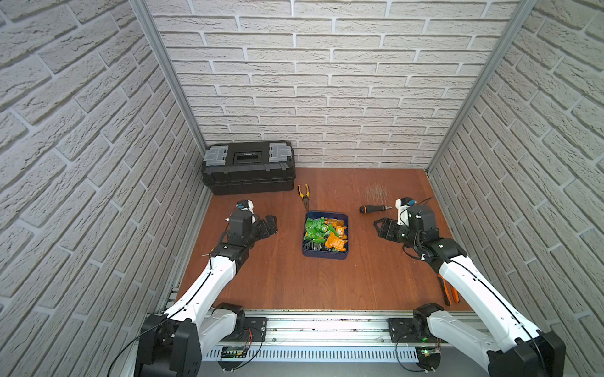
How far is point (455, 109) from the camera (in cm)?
100.1
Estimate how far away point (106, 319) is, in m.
0.621
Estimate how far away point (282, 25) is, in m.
0.760
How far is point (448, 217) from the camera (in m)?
1.108
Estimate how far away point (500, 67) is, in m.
0.820
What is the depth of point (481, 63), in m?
0.855
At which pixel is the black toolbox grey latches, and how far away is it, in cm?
(252, 167), 99.6 cm
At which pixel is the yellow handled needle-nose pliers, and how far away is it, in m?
(305, 199), 1.092 m
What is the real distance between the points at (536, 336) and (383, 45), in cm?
88.4
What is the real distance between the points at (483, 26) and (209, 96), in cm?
103.5
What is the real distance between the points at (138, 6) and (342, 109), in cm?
76.5
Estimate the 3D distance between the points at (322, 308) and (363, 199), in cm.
52.6
